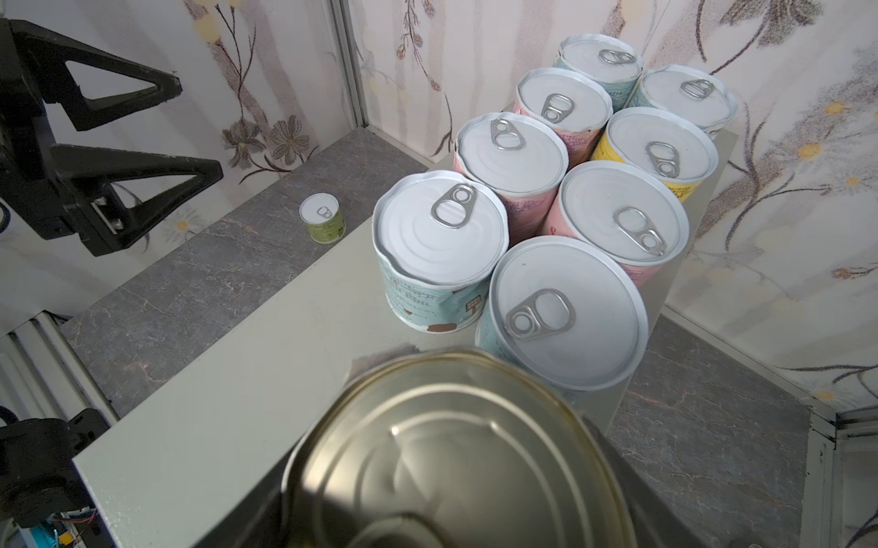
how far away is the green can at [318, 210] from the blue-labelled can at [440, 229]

Somewhere around 52.3 centimeters.

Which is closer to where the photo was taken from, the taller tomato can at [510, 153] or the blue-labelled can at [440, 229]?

The blue-labelled can, it seems.

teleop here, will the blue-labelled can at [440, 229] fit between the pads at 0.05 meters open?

No.

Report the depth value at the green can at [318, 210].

About 61.7 centimeters from the camera.

